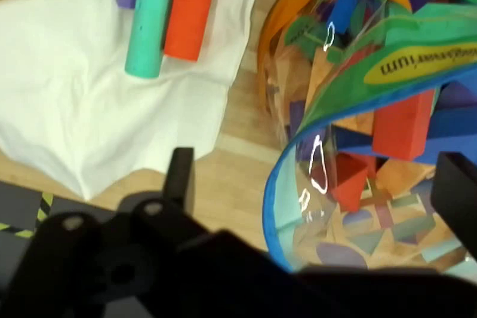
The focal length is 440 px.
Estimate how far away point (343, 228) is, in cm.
52.9
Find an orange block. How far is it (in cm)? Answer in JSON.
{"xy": [400, 119], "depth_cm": 38.9}
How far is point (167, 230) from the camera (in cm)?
10.5
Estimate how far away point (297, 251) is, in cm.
41.5
